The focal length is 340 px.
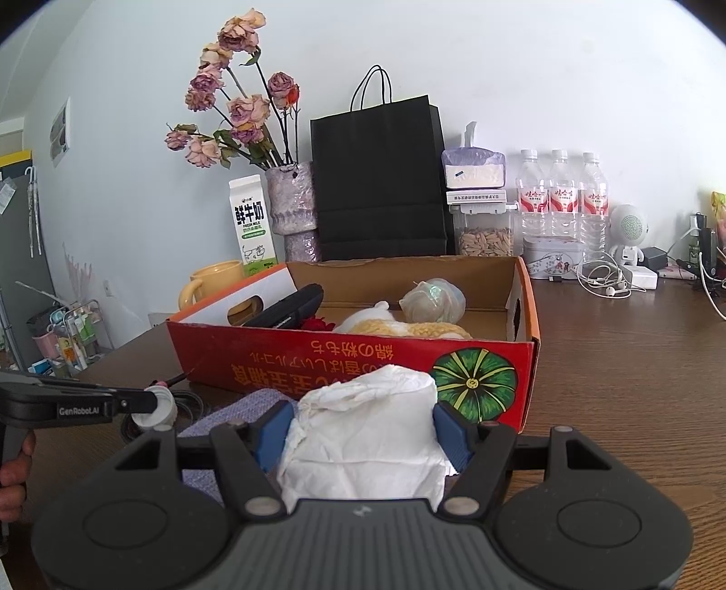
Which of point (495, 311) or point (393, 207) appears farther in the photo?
point (393, 207)

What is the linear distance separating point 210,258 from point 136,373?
69.2cm

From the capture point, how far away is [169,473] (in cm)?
6.2

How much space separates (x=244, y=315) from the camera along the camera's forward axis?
408 millimetres

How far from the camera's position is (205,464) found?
8.2 centimetres

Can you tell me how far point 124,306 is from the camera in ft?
4.311

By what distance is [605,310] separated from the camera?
36.5 centimetres

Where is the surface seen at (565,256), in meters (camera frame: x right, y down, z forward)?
(0.336, -0.118, 0.483)

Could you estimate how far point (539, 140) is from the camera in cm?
52.2

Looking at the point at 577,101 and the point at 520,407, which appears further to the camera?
the point at 577,101

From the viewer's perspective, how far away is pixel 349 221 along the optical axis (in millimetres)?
637

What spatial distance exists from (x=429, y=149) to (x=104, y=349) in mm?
1932

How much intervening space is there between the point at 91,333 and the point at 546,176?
1978 mm

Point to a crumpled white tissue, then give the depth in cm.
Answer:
(363, 436), 12.7 cm

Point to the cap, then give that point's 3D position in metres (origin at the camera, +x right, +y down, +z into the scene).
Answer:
(157, 411), at (-0.168, 0.068, 0.231)

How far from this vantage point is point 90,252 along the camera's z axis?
130.7cm

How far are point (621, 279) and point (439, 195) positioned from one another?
1.125 feet

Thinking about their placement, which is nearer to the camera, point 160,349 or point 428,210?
point 160,349

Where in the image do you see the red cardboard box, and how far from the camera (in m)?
(345,359), 0.228 m

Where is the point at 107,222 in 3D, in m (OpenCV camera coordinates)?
(-1.164, -0.479, 1.152)
